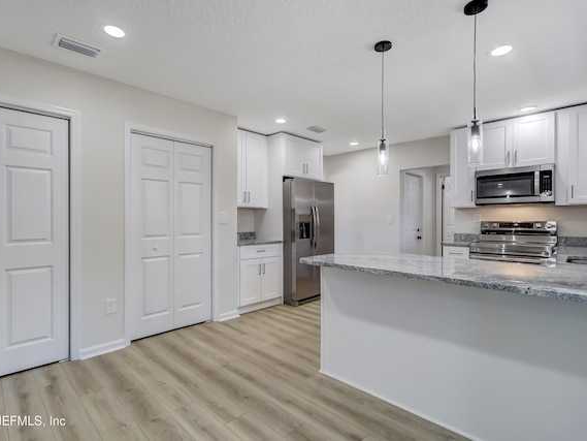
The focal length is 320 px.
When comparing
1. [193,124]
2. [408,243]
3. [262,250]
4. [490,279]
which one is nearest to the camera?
[490,279]

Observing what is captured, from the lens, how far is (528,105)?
139 inches

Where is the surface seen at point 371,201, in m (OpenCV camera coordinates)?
(1.35, -0.32, 5.54)

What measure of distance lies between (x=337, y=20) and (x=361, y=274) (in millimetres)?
1668

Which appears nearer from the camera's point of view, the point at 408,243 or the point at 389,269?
the point at 389,269

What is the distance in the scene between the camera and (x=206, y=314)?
11.8ft

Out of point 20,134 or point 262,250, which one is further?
point 262,250

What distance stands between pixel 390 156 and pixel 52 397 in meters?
5.10

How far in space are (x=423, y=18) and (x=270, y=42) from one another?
3.30ft

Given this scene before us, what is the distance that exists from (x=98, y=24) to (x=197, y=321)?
2.84 m

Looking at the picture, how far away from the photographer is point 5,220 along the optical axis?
91.2 inches

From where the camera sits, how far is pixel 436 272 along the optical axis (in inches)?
66.8

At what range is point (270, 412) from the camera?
76.3 inches

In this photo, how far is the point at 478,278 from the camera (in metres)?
1.53

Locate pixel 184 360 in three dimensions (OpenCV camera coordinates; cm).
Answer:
(-92, 117, 261)

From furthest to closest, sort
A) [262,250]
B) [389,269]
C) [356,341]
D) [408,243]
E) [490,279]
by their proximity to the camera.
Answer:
1. [408,243]
2. [262,250]
3. [356,341]
4. [389,269]
5. [490,279]

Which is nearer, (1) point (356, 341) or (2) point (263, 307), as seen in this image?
(1) point (356, 341)

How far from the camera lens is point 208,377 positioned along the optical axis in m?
2.34

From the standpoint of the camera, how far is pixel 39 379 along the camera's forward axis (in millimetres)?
2271

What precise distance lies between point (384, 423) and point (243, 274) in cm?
248

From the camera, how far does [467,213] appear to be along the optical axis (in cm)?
449

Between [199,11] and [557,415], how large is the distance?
9.41 feet

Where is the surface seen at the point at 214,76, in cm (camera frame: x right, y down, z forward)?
(-71, -128, 279)
